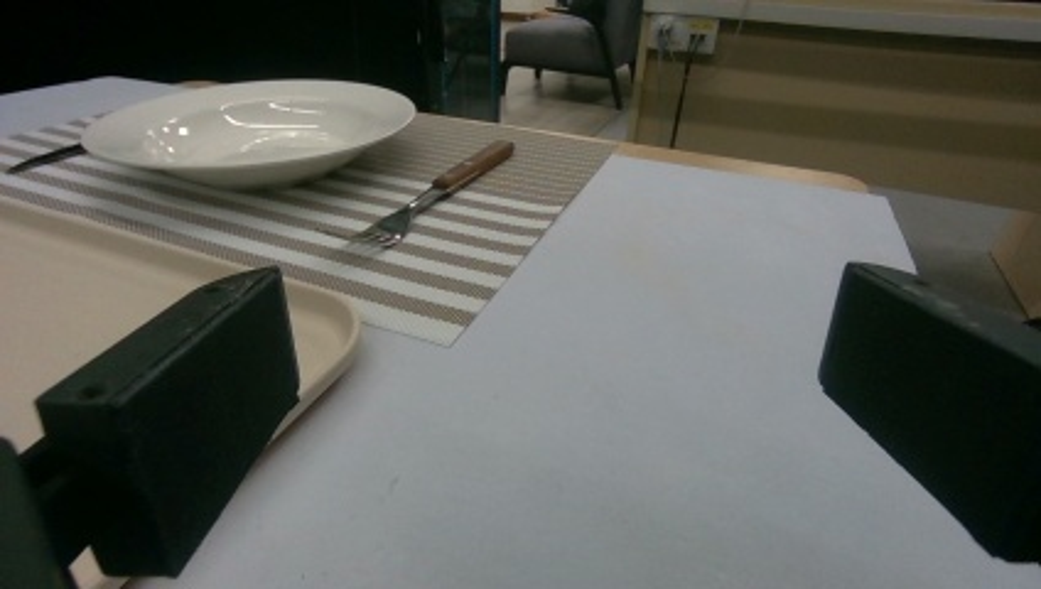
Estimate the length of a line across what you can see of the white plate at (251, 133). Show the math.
Physical size ≈ 19.3 cm
Opposite edges: (84, 134), (394, 134)
Size in pixels = 394 − 84 = 310 px
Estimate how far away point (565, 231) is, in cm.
31.6
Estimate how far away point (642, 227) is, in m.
0.32
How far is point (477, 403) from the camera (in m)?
0.20
